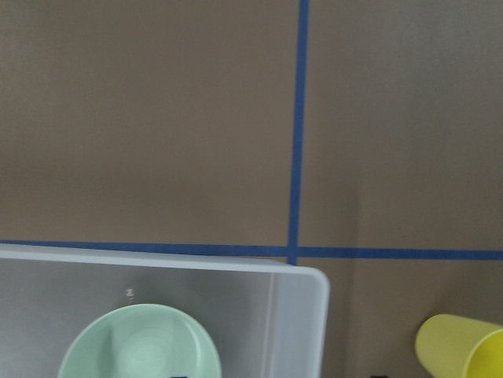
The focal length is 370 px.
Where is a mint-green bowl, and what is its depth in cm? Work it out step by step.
Position in the image: (137, 340)
Endpoints: (75, 340), (211, 340)
Apparent size = 211 - 75 = 136 px
Physical size ≈ 10.9 cm
Depth = focal length * physical size / apparent size = 370 * 10.9 / 136 = 29.7 cm
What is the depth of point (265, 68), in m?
0.334
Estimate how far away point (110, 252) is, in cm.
30.5
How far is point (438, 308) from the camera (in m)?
0.355
